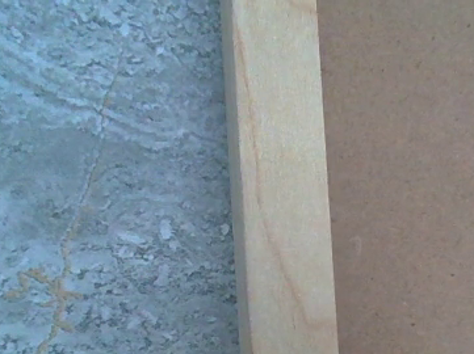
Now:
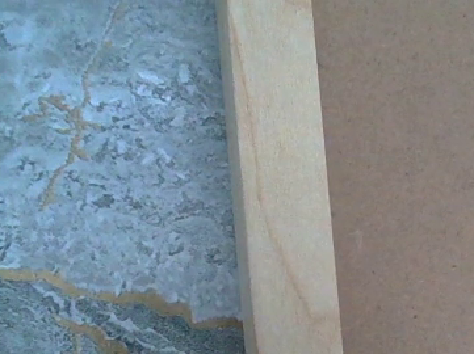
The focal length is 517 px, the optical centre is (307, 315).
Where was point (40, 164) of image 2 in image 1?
[22, 341]
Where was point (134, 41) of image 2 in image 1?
[113, 201]
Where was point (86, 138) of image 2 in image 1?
[68, 308]
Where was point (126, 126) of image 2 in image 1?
[109, 291]
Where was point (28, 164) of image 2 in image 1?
[10, 342]
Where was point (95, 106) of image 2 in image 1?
[76, 274]
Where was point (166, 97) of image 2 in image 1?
[148, 256]
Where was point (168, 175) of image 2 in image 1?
[155, 336]
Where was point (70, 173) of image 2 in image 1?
[54, 347]
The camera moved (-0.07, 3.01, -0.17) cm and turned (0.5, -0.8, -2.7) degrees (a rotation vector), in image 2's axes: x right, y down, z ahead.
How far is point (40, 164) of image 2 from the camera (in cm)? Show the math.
Match in image 1: (22, 341)
Lens distortion: small
Corrected for the turn = (22, 341) rotated by (-0.5, 0.8, 2.7) degrees = (30, 332)
Disparity in y = 332 − 164 = 168 px
Pixels from centre = 332 − 315 = 17 px
Depth = (focal length × move down − pixels from centre × move ahead) / disparity = (517 × 3.01 − 17 × (-0.17)) / 168 = (1556.17 − (-2.89)) / 168 = 1559.06 / 168 = 9.3 cm
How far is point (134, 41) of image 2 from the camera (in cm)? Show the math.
Match in image 1: (113, 201)
Lens distortion: small
Corrected for the turn = (113, 201) rotated by (-0.5, 0.8, 2.7) degrees = (127, 198)
Disparity in y = 198 − 41 = 157 px
Pixels from centre = 198 − 315 = -117 px
Depth = (focal length × move down − pixels from centre × move ahead) / disparity = (517 × 3.01 − (-117) × (-0.17)) / 157 = (1556.17 − 19.89) / 157 = 1536.28 / 157 = 9.8 cm
